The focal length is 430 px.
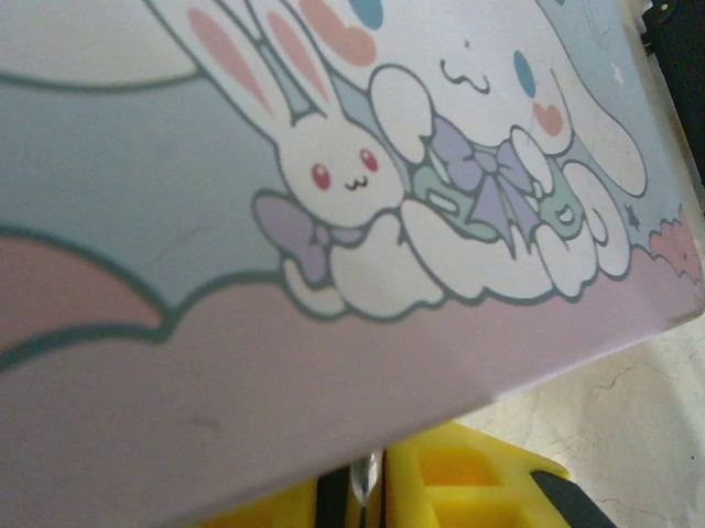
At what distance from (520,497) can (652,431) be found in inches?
9.45

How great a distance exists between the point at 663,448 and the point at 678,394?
5.5 cm

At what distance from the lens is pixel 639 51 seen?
1.611 ft

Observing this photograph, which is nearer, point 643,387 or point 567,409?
point 567,409

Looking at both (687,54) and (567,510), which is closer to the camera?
(567,510)

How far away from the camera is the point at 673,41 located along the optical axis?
480mm

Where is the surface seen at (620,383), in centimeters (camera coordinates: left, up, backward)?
(-14.7, -6.3, -22.9)

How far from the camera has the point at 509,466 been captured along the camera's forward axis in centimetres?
6.4

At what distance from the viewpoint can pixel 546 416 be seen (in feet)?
0.58

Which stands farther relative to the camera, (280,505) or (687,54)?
(687,54)

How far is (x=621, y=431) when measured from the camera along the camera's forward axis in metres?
0.21

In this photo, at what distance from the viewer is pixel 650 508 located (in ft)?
0.69

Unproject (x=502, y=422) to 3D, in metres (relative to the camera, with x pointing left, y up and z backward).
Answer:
(-0.058, -0.058, -0.158)

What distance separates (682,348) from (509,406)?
227 millimetres

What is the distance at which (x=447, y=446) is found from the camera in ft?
0.23

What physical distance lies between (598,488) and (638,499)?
0.04 m

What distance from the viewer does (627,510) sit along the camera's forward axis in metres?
0.20

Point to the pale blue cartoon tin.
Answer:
[331,165]
